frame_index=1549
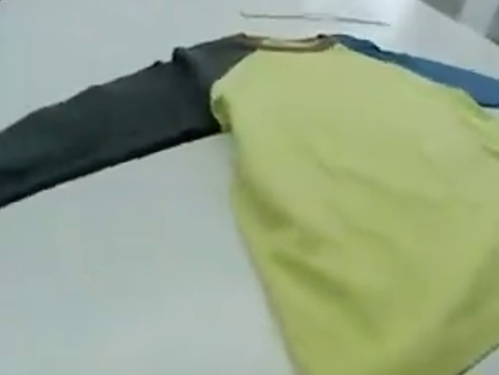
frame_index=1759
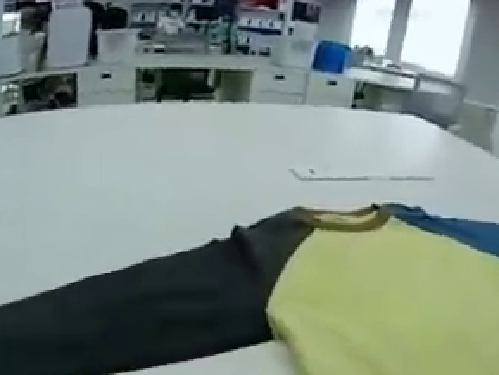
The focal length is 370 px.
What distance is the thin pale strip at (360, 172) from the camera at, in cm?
roughly 64.5 centimeters
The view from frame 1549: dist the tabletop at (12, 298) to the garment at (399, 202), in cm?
roughly 26.0 centimeters
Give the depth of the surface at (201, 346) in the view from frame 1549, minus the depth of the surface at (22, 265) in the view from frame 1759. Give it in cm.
-17.3 centimeters
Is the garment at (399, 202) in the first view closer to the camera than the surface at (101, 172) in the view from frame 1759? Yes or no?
yes
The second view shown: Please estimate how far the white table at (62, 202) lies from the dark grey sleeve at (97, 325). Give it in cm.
roughly 25.4 centimeters
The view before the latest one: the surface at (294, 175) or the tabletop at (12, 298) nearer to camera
the tabletop at (12, 298)
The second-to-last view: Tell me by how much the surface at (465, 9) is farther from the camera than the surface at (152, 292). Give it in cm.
roughly 324.6 centimeters
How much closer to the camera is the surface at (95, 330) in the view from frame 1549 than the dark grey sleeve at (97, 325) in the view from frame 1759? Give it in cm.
10.7 centimeters
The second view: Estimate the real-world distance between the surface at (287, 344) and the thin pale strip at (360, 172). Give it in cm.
roughly 44.4 centimeters
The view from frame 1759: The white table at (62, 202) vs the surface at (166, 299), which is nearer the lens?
the surface at (166, 299)
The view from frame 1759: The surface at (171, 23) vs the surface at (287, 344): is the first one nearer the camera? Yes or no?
no
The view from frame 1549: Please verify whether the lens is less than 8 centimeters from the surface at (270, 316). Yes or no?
no
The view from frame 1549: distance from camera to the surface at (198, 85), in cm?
roughly 34.1 centimeters
